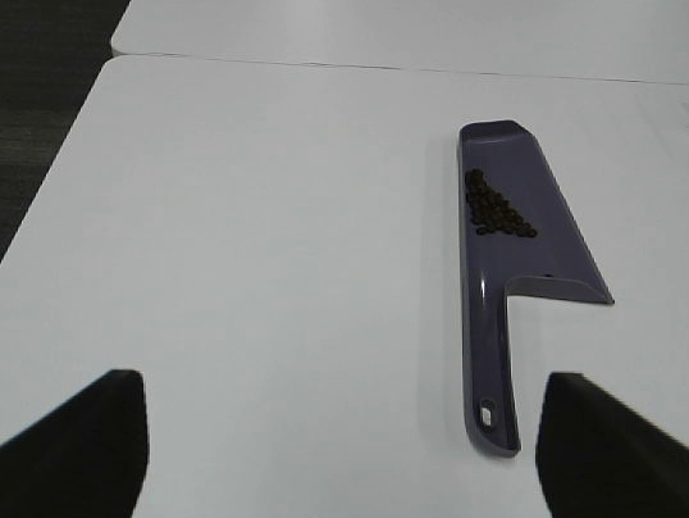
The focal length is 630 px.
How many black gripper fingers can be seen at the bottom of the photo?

There are two black gripper fingers.

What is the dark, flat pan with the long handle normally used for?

It is normally used for collecting dirt and debris that has been swept up.

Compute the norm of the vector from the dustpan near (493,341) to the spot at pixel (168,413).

A string stretched from the dustpan near (493,341) to the spot at pixel (168,413) would measure 21.7 centimetres.

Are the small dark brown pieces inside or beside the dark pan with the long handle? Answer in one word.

Inside

